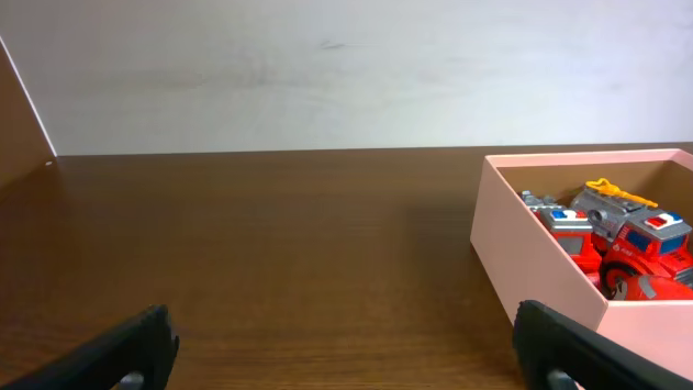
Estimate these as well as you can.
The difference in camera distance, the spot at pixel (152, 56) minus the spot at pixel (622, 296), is 30.0 cm.
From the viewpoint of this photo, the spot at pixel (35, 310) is 32.8 cm away.
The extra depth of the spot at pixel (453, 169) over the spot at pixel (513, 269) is 25.7 cm.
